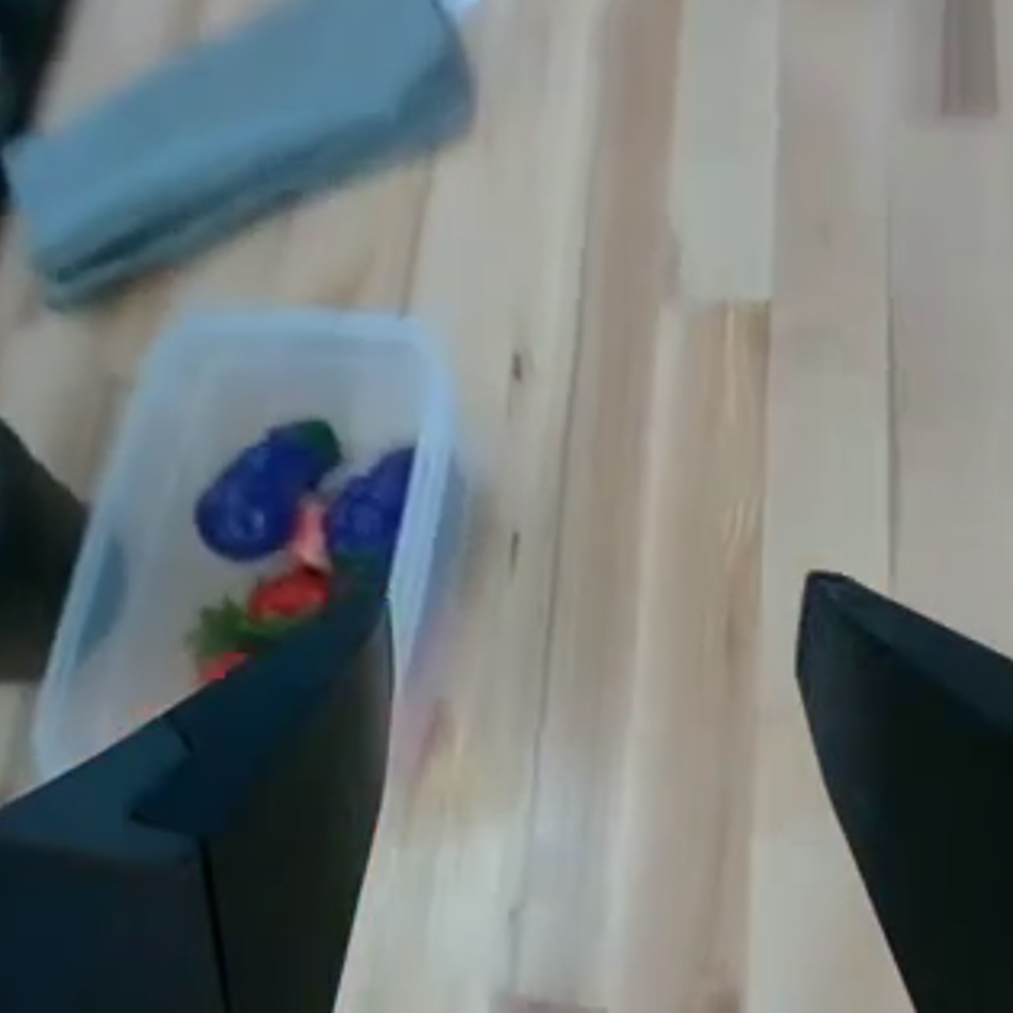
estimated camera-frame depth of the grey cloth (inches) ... 19.9
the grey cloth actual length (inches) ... 9.0
